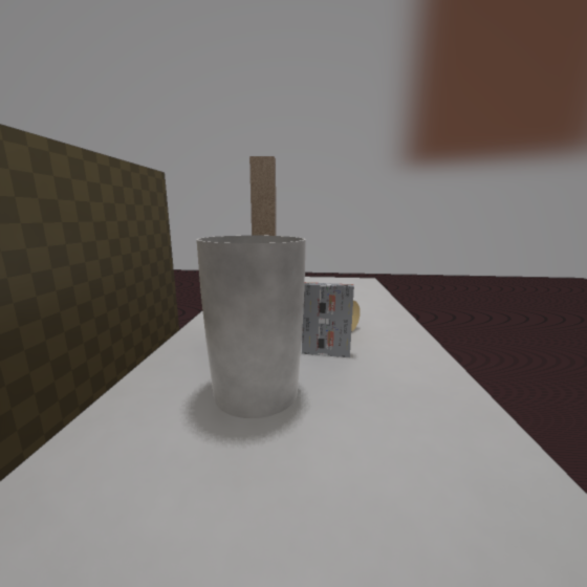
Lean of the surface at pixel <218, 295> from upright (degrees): 1
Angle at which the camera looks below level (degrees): 14
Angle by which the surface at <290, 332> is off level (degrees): 88
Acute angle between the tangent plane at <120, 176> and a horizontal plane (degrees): 90
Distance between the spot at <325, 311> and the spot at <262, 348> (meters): 0.207
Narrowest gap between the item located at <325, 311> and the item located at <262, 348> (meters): 0.077
